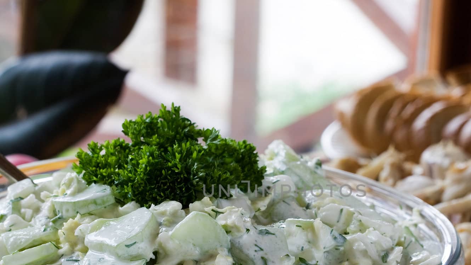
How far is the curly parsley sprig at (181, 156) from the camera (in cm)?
81.7
